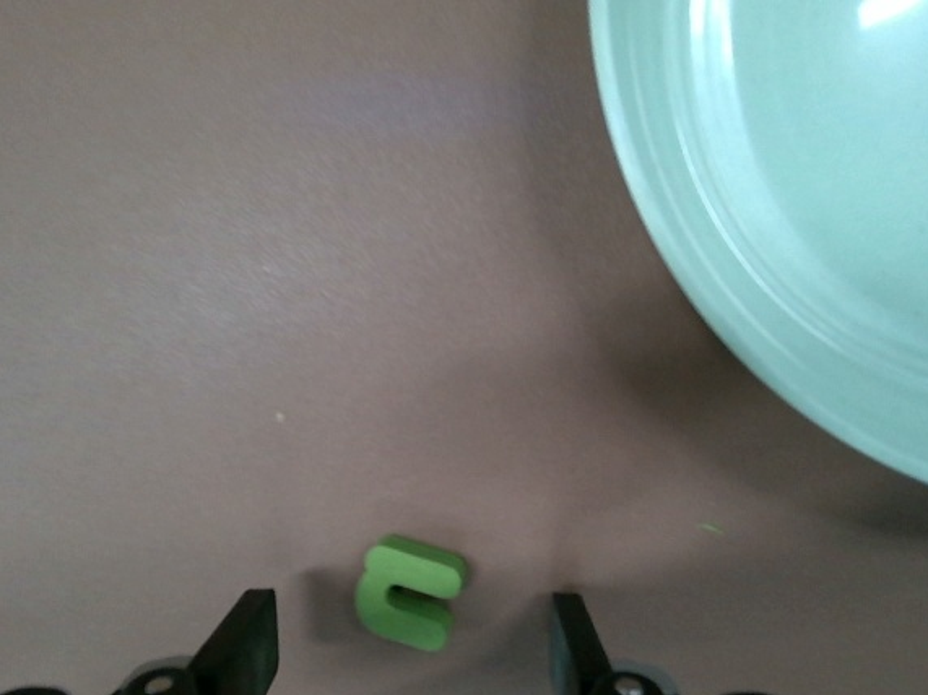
1. Looking at the image, does the pale green plate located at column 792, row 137 sit to the right of the end effector? Answer yes or no.
yes
2. Depth reading at the pale green plate? Answer in cm. A rough figure will do.
roughly 13 centimeters
